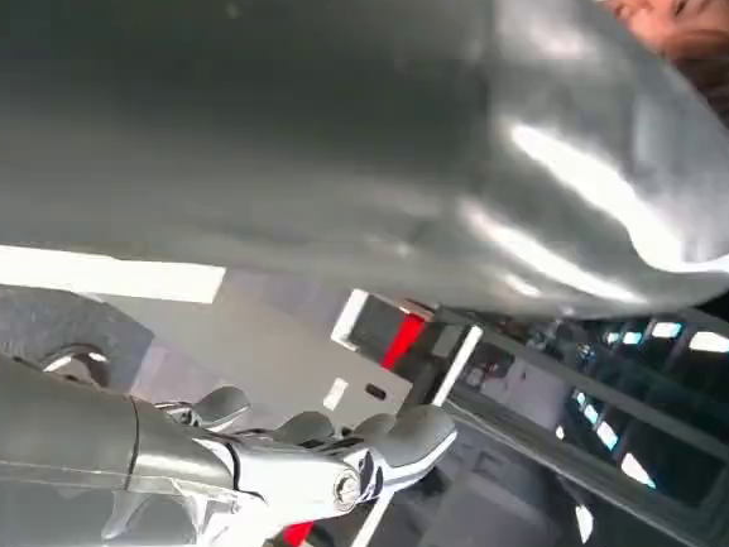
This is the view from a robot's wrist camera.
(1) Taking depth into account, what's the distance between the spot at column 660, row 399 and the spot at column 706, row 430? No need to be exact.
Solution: 25 cm.
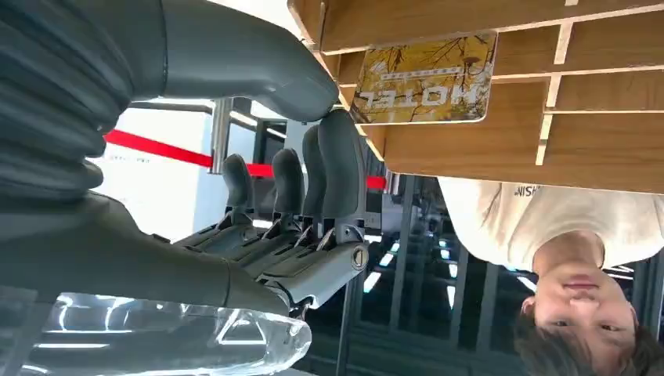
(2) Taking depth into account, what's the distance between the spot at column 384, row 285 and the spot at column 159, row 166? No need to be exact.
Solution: 253 cm.
